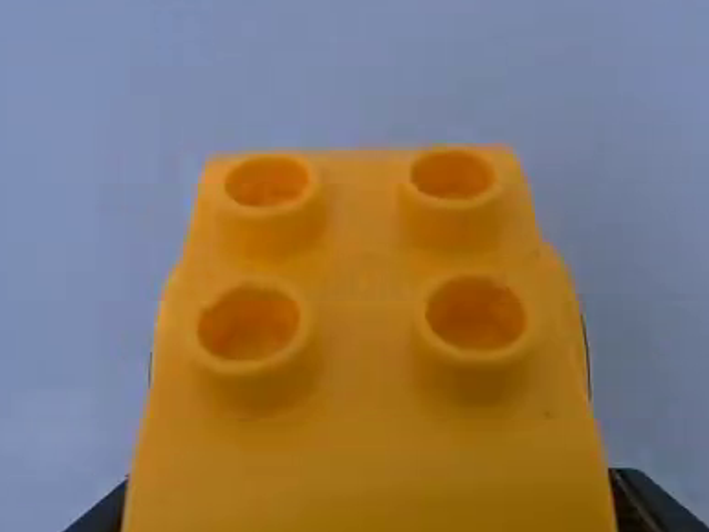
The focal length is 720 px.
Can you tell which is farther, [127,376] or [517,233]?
[127,376]

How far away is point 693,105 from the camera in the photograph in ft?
0.541

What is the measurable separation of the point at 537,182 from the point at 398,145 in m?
0.032

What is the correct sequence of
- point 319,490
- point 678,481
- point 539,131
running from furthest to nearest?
1. point 539,131
2. point 678,481
3. point 319,490

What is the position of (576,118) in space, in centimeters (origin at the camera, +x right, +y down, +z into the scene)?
(5.1, -3.4, 16.3)

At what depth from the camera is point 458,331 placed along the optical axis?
0.066 m

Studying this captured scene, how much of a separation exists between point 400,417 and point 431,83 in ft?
0.390

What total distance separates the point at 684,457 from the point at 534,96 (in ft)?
0.279

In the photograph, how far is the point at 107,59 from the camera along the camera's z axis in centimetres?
16.5

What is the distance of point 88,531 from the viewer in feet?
0.246

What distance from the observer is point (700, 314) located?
151mm

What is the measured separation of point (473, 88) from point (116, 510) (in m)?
0.122

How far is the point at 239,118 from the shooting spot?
0.162 metres

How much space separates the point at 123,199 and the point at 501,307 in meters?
0.111

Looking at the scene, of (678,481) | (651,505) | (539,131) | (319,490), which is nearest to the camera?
(319,490)

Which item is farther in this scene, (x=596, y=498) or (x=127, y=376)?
(x=127, y=376)

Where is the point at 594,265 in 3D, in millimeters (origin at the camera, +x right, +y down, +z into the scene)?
(52, 0, 153)

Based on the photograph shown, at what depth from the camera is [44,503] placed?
0.460ft

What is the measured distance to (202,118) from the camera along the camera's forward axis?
16.1cm

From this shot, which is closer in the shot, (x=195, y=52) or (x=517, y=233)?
(x=517, y=233)

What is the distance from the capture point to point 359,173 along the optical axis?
82 millimetres

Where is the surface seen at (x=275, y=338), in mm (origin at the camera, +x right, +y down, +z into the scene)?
(-7, 7, 68)
